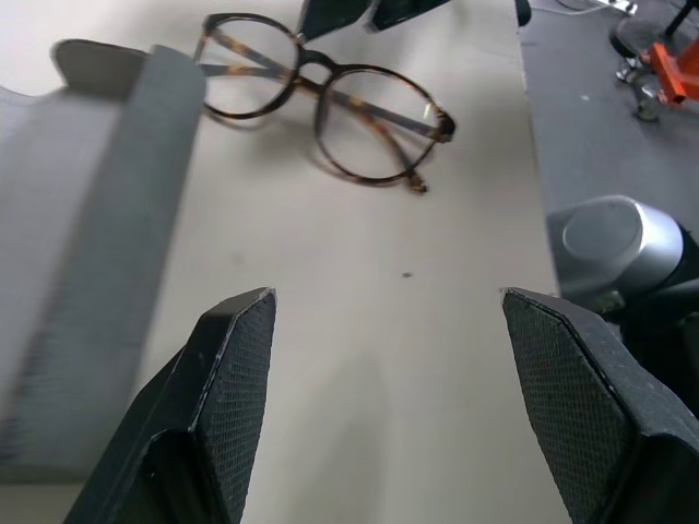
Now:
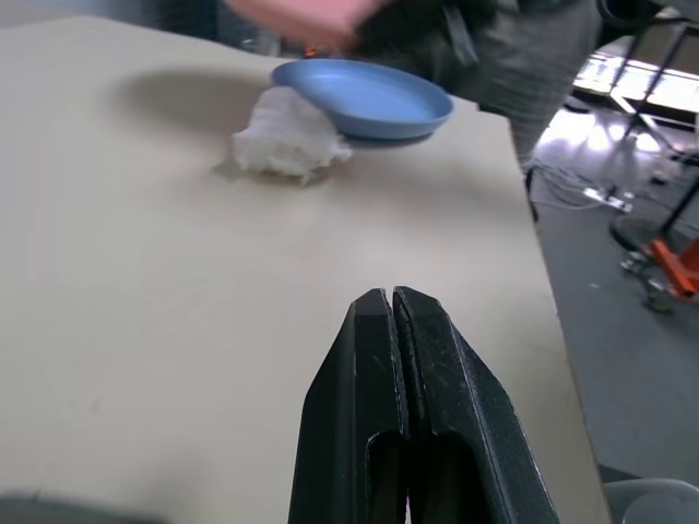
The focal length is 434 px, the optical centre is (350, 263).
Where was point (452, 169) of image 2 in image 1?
out of view
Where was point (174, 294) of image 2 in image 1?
[161, 20]
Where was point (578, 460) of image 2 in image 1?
[519, 133]
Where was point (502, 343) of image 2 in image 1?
[465, 57]
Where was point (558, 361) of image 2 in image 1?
[514, 71]
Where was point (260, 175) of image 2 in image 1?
out of view
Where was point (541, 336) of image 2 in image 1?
[501, 53]
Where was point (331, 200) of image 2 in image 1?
out of view
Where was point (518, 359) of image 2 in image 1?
[478, 69]
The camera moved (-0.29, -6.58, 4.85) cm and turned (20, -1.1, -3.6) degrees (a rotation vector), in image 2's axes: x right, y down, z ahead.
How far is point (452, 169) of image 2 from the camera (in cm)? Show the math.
Match in image 1: out of view, so can't triangulate
Depth ≈ 38.3 cm
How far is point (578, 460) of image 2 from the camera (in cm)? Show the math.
Match in image 1: (519, 133)
Lens distortion: small
With the camera's turn undone = (519, 133) rotated by (-20, 1.1, 3.6) degrees = (525, 298)
Disparity in y = 298 - 460 = -162 px
Pixels from centre = 298 - 263 = 35 px
Depth = (focal length * move down - pixels from centre * move ahead) / disparity = (434 * (-6.58) - 35 * 4.85) / (-162) = (-2855.72 - 169.75) / (-162) = -3025.47 / (-162) = 18.7 cm
